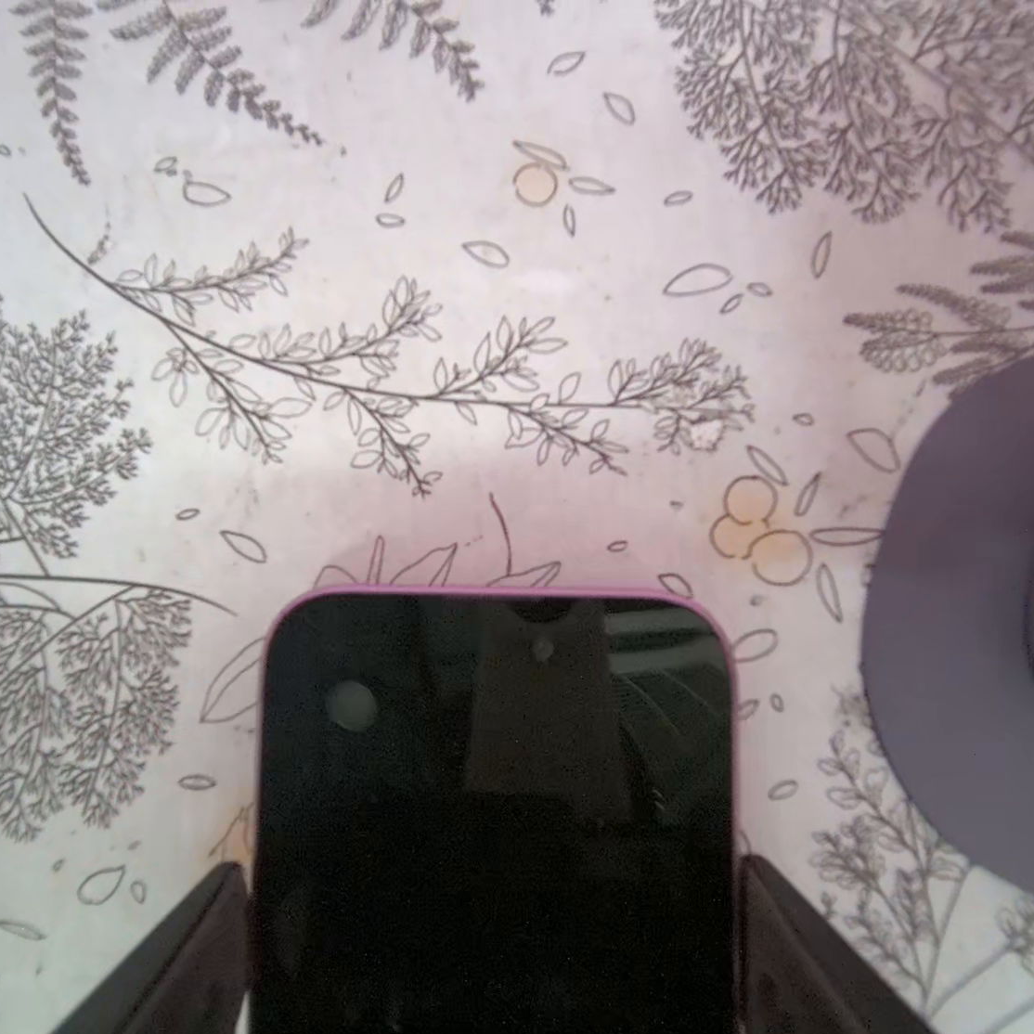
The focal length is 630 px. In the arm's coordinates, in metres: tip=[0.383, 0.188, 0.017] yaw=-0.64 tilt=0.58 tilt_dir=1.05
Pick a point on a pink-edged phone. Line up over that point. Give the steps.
Pink-edged phone: at (492, 771)
Where the gripper would land: (482, 898)
Error right in the picture ~ 0.002 m
Error up in the picture ~ 0.018 m
Picture right, in the arm's axes = (cos(yaw), sin(yaw)) = (cos(-0.64), sin(-0.64)) = (0.802, -0.597)
Picture up, in the arm's axes = (-sin(yaw), cos(yaw)) = (0.597, 0.802)
Move = error right * picture right + error up * picture up = 0.002 * (0.802, -0.597) + 0.018 * (0.597, 0.802) = (0.012, 0.013) m
Goal = tip + move = (0.383, 0.188) + (0.012, 0.013) = (0.395, 0.201) m
Distance to move = sqrt(0.012**2 + 0.013**2) = 0.018 m
Lined up already (within 0.02 m)? 0.018 < 0.02, so yes
